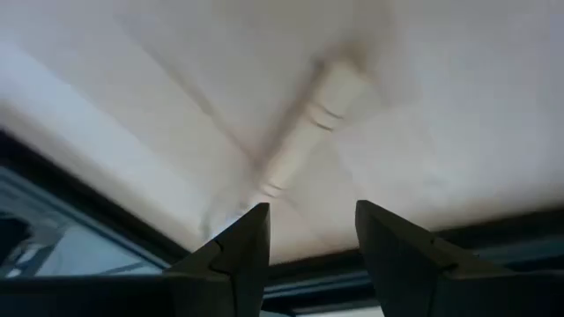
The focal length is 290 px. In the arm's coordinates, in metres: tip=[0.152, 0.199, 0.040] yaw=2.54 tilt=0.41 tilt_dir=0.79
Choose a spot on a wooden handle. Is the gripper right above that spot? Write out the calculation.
Wooden handle: at (307, 123)
Going straight down, the gripper lands at: (311, 121)
Error right in the image ≈ -0.002 m
Error up in the image ≈ -0.001 m
Image right, in the arm's axes = (cos(yaw), sin(yaw)) = (cos(2.54), sin(2.54)) = (-0.824, 0.566)
Image up, in the arm's axes = (-sin(yaw), cos(yaw)) = (-0.566, -0.824)
Move = error right × image right + error up × image up = -0.002 × (-0.824, 0.566) + (-0.001) × (-0.566, -0.824) = (0.002, 0.000) m
Goal = tip + move = (0.152, 0.199) + (0.002, 0.000) = (0.154, 0.199) m
Length of the move = √(0.002² + 0.000²) = 0.002 m
Lined up (within 0.02 m)? 0.002 < 0.02, so yes
